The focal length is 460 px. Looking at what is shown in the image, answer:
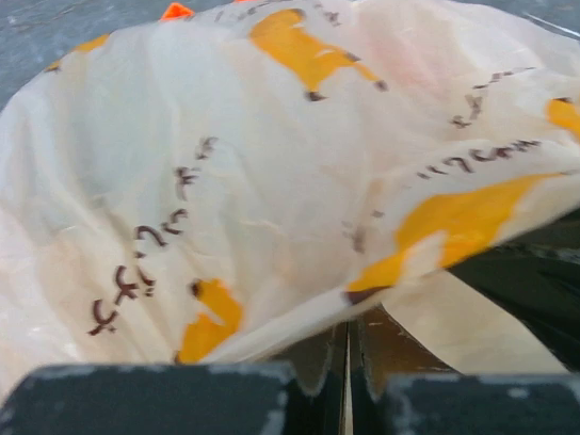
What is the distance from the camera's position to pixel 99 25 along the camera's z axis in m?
0.320

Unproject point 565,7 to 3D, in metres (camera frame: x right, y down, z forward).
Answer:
(0.204, -0.157, 0.319)

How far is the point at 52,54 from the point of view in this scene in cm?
31.6

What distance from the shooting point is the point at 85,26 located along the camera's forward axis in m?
0.320

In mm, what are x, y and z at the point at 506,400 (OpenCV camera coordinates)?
(15, 13, 30)

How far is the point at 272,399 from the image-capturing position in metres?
0.033

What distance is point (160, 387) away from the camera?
1.35 inches

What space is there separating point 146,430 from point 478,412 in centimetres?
2.3

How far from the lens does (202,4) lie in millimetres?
322

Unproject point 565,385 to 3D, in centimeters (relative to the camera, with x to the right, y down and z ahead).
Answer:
(2.0, 1.2, 3.0)

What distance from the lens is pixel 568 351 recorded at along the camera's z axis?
110 mm

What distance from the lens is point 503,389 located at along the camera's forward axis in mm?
31

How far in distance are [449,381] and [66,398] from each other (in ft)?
0.089

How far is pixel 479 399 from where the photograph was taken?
30mm
